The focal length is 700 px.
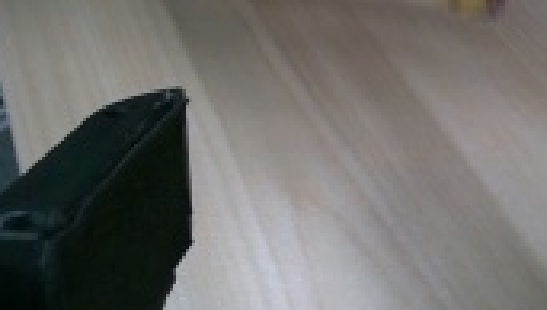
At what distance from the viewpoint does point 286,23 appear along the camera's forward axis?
19.6cm

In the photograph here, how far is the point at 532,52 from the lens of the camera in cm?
15.5

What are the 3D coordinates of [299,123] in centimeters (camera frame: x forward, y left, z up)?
(18.0, -0.7, 0.8)

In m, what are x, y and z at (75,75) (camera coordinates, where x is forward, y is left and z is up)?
(0.229, 0.061, 0.026)

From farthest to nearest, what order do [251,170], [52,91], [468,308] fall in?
[52,91]
[251,170]
[468,308]

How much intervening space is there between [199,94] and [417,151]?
6.9 centimetres

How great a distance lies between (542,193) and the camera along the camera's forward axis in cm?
14.2

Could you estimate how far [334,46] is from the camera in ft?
0.60

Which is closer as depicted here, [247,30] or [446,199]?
[446,199]

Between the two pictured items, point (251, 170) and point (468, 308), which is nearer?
point (468, 308)

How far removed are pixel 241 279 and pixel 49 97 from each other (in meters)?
0.10

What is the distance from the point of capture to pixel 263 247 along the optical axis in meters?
0.17

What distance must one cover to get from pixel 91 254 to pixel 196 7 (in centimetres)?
15.2

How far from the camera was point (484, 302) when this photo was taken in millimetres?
140

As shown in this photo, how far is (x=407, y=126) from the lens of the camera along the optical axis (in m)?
0.16

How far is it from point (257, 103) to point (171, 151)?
0.315 feet

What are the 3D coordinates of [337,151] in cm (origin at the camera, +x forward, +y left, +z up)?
(17.1, -1.6, 0.1)

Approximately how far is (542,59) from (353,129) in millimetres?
49

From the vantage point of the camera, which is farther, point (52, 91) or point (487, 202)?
point (52, 91)

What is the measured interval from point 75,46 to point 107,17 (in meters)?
0.01

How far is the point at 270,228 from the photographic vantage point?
172mm

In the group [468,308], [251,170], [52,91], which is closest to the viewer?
[468,308]

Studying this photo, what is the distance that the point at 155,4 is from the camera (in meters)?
0.23
